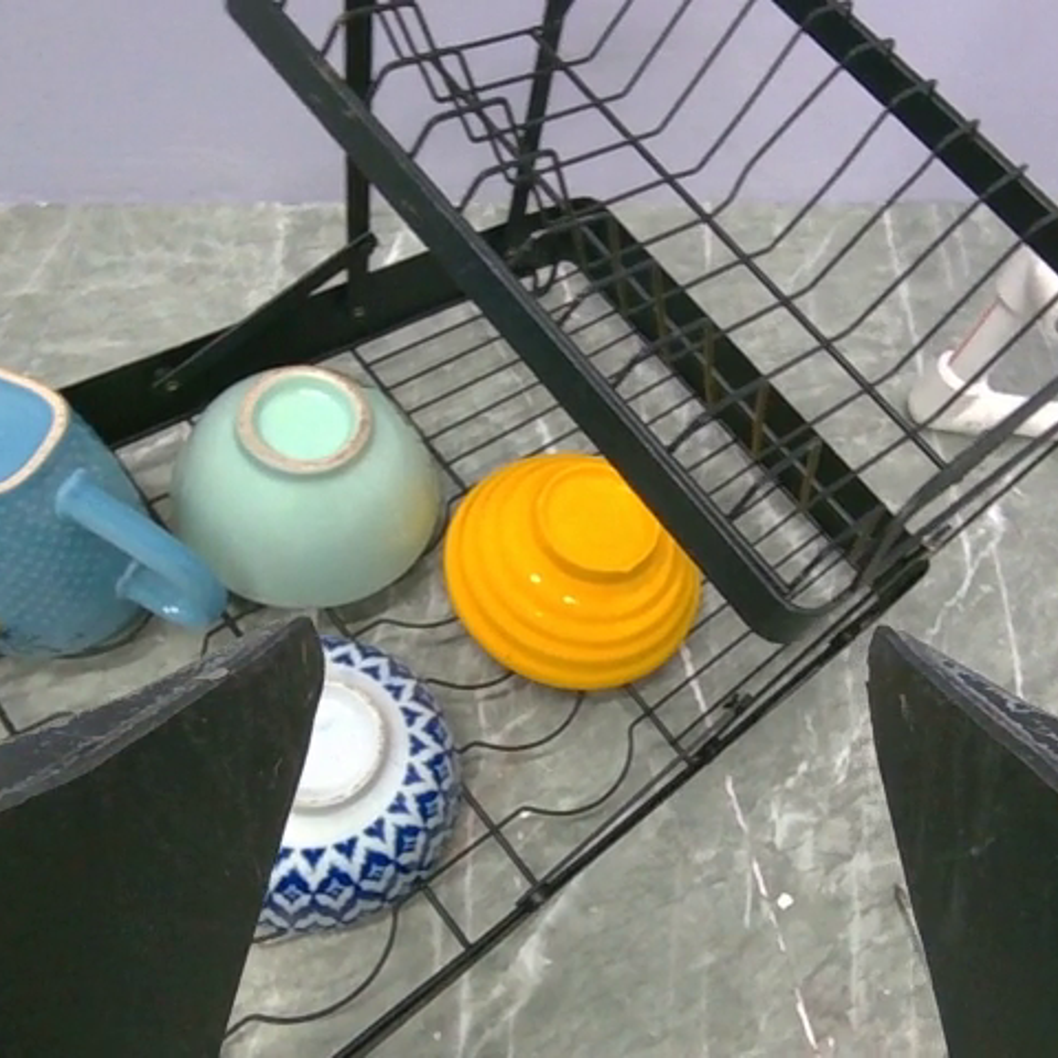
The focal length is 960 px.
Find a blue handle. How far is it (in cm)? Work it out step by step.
Pixel: (168, 583)
Edges: (58, 493), (218, 621)
Size in pixels = sqrt((218 - 58)^2 + (621 - 493)^2) = 205 px
Real size ≈ 7.6 cm
Distance = focal length * real size / size in pixels = 960 * 7.6 / 205 = 35.6 cm
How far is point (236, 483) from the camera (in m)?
0.390
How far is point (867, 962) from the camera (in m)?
0.437
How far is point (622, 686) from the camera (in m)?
0.442
